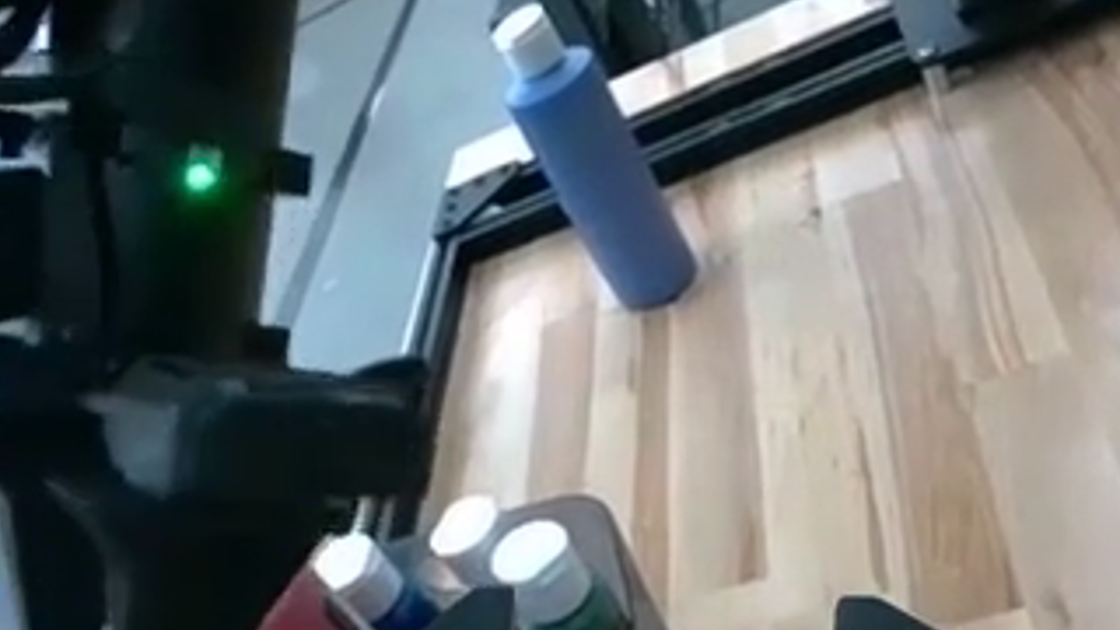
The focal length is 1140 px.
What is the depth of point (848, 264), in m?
0.569
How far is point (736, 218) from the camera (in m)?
0.645
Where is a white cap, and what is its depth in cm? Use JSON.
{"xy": [537, 561], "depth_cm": 36.5}
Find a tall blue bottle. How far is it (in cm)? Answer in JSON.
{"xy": [565, 113], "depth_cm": 55.1}
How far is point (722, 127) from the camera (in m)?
0.685
